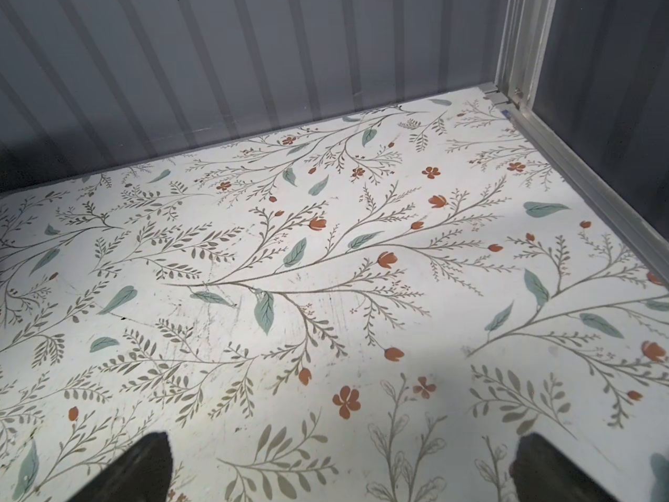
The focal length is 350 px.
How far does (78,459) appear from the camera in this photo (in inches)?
8.37

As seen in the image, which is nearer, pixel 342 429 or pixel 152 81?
pixel 342 429

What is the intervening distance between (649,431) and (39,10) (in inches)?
22.98

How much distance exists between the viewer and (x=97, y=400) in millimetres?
237

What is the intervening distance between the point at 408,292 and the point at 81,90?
43.6cm

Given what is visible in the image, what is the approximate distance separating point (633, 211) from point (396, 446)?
306 millimetres

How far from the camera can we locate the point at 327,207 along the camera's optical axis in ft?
1.064

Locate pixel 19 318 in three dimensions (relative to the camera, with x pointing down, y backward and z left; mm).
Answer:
(52, -301, 260)

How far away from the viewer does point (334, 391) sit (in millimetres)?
213

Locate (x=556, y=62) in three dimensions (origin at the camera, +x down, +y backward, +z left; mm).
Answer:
(-196, -388, -248)

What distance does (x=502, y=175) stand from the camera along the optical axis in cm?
31.1

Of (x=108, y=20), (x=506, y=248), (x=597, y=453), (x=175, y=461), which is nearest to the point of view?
(x=597, y=453)

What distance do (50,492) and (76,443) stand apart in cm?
2.4

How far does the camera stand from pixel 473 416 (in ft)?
0.622

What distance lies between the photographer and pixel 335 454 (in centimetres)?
19.1

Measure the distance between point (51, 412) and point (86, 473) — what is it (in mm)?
56

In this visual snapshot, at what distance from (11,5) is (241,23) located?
22.2cm

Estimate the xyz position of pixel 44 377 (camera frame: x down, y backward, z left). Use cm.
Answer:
(8.4, -25.7, 20.5)

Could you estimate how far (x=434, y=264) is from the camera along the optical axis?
0.857 ft

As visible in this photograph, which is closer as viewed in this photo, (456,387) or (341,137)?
(456,387)

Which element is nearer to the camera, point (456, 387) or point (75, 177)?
point (456, 387)

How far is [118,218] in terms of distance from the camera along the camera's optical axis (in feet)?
1.213

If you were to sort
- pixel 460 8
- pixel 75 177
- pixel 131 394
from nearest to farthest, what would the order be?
1. pixel 131 394
2. pixel 460 8
3. pixel 75 177
